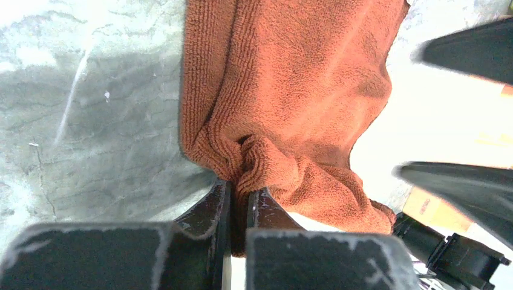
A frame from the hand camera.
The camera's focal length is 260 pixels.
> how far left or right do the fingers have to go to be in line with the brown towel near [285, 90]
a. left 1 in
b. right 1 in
b. right 1 in
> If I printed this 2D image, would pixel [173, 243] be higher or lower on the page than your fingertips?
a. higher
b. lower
b. lower
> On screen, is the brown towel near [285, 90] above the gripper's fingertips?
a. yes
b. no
a. yes
